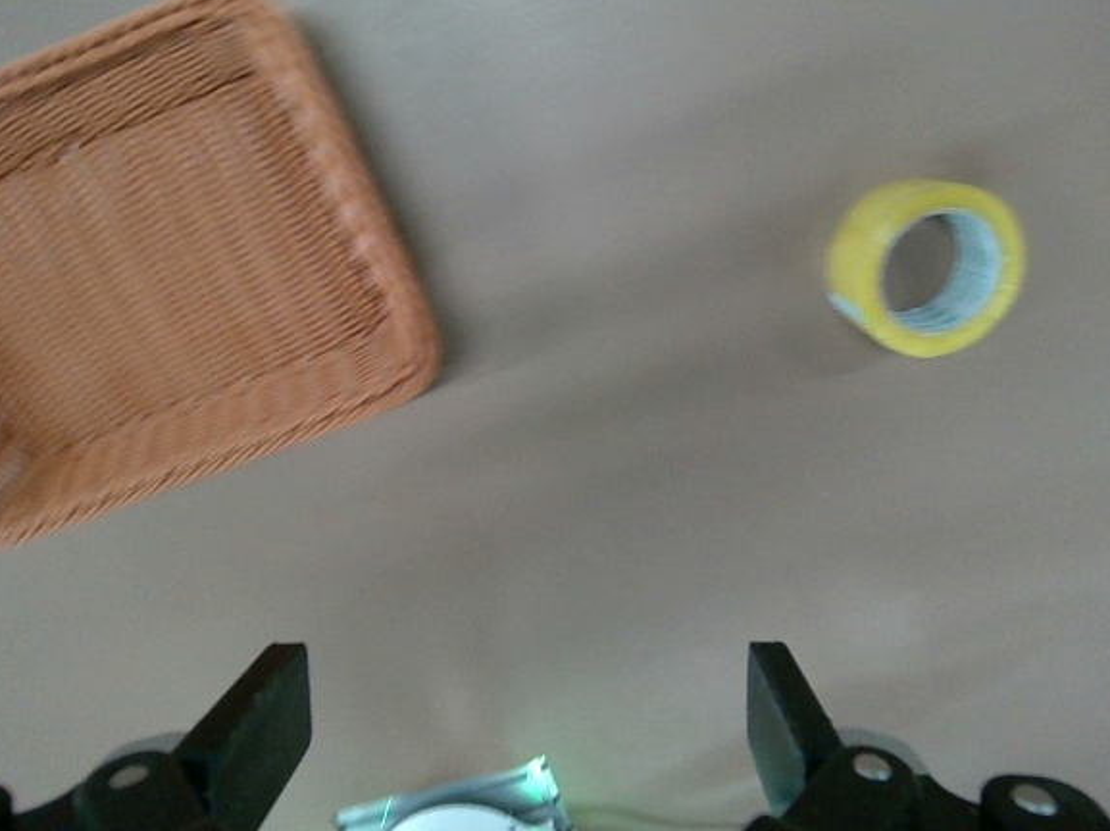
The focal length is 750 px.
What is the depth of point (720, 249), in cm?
50.1
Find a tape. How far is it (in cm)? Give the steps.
Location: (980, 291)
Edge pixels: (828, 269), (1024, 269)
Size in pixels = 1024 - 828 = 196 px
Real size ≈ 12.0 cm
Depth = focal length * real size / size in pixels = 750 * 12.0 / 196 = 45.9 cm
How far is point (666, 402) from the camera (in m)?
0.535
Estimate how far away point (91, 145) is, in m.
0.446
